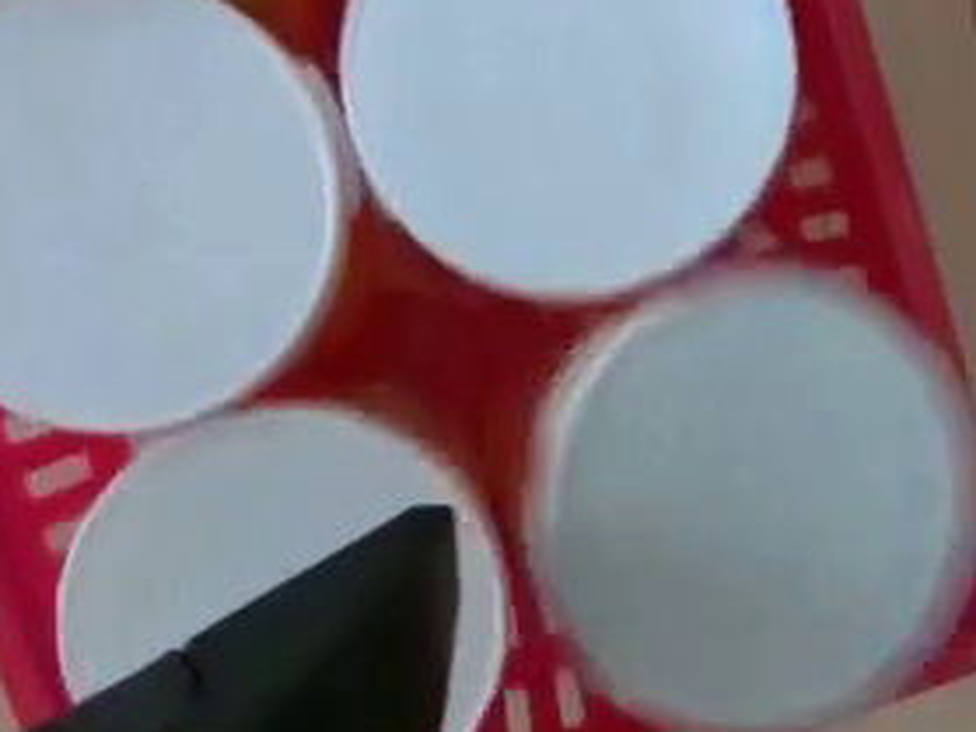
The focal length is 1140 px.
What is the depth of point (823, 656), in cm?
11.4
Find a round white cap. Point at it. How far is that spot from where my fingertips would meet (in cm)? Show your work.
Where the fingertips would meet: at (755, 576), depth ≈ 11.0 cm
Round white cap: at (757, 506), depth ≈ 11.4 cm
Ahead = object depth - fingertip depth = 11.4 - 11.0 = 0.4 cm
Right of the fingertips ≈ 0.1 cm
Down from the fingertips ≈ -0.6 cm
Total distance = √(ahead² + right² + down²) = √(0.4² + 0.1² + (-0.6)²) = 0.7 cm
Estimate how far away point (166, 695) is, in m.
0.068
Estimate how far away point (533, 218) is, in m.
0.111
